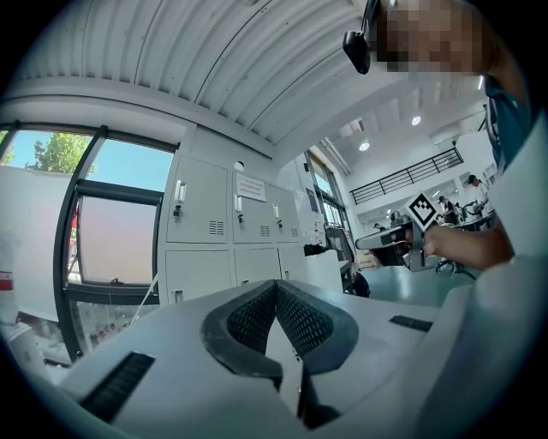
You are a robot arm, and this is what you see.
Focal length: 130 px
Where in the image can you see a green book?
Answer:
There isn't a green book in this view.
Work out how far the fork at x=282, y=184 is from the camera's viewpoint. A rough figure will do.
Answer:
I don't see the fork anywhere in the frame.
